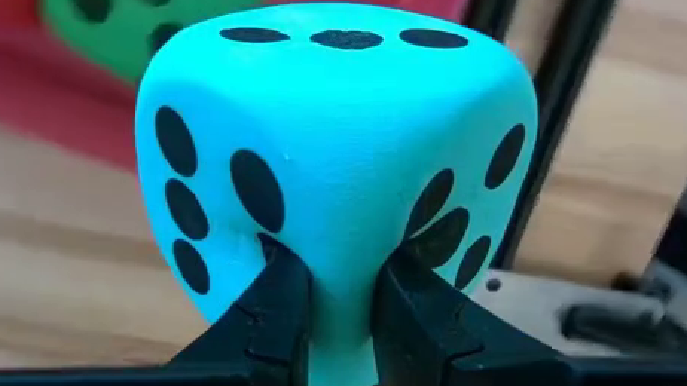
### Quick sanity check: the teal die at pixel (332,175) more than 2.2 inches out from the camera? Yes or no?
Yes

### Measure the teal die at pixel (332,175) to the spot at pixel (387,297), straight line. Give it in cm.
2.3 centimetres

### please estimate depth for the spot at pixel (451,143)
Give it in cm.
9.6 centimetres

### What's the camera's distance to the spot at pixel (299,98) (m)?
0.088 metres

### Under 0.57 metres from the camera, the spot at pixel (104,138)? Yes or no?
Yes

